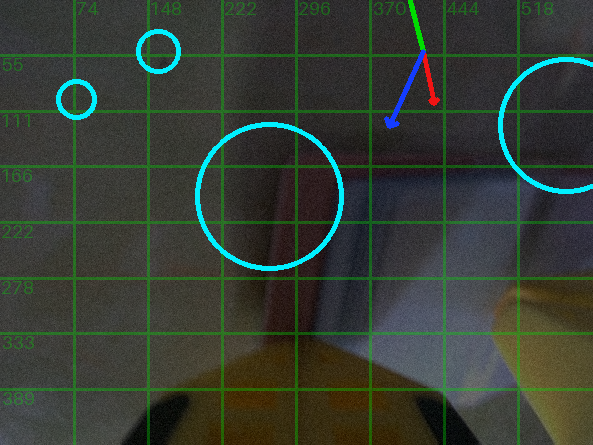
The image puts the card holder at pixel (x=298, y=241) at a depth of 7.9cm.
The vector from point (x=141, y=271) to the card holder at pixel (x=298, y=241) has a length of 3.2cm.
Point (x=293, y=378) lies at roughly 7.1cm from the camera.
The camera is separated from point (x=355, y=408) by 6.2cm.
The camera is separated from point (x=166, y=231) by 6.9cm.
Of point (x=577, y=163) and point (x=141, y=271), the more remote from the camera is point (x=577, y=163).
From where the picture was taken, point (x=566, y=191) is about 12.7cm away.
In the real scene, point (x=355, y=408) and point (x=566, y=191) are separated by 11.5cm, point to point.
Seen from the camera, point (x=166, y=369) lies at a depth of 8.2cm.
